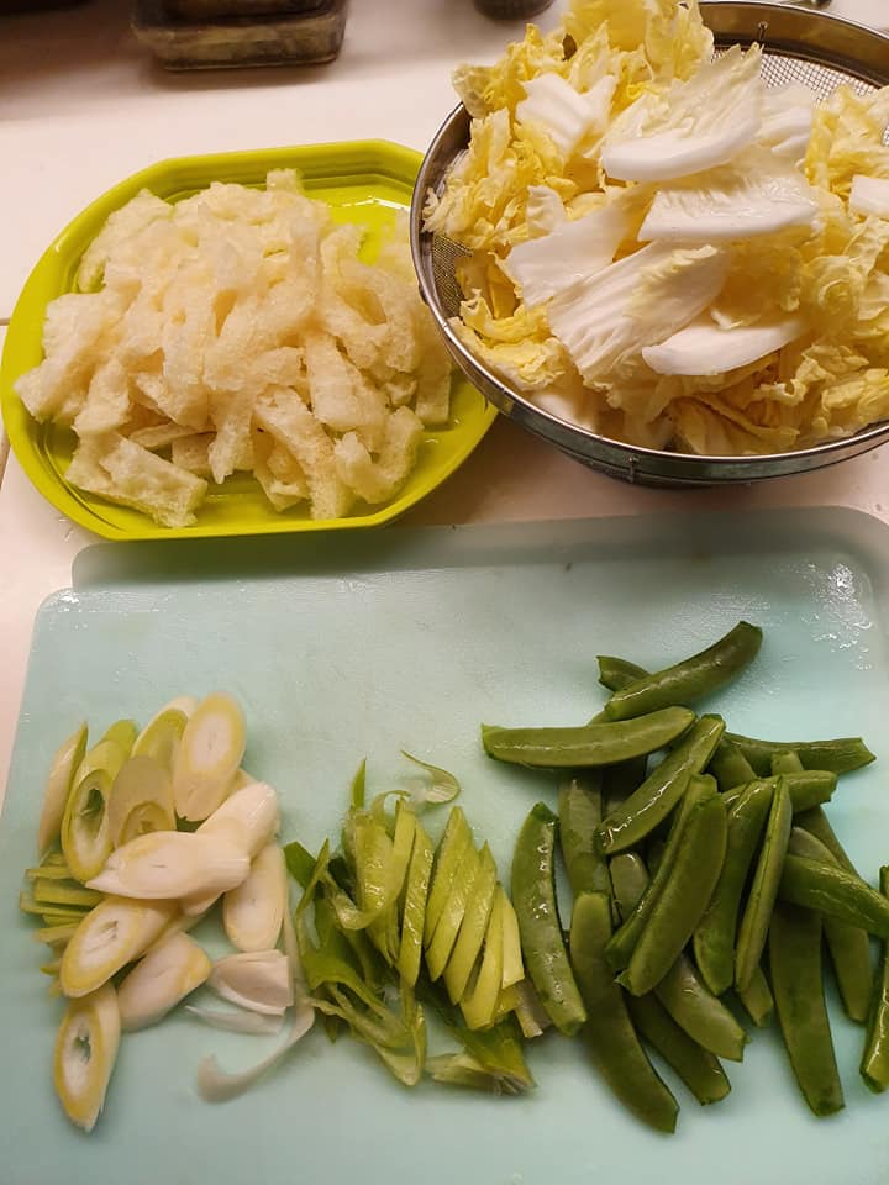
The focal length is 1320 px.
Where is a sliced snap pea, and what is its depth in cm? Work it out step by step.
Pixel: (614, 1018)
Endpoints: (577, 900), (656, 1130)
Apparent size = √((656 − 577)² + (1130 − 900)²) = 243 px
Real size ≈ 7.2 cm
Depth = focal length × real size ÷ apparent size = 1320 × 7.2 ÷ 243 = 39.1 cm
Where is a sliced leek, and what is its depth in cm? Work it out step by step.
Pixel: (172, 867)
Endpoints: (90, 878), (248, 859)
Apparent size = √((248 − 90)² + (878 − 859)²) = 159 px
Real size ≈ 5.0 cm
Depth = focal length × real size ÷ apparent size = 1320 × 5.0 ÷ 159 = 41.5 cm
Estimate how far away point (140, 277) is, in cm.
48.8
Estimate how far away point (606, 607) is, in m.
0.47
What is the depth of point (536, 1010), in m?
0.40
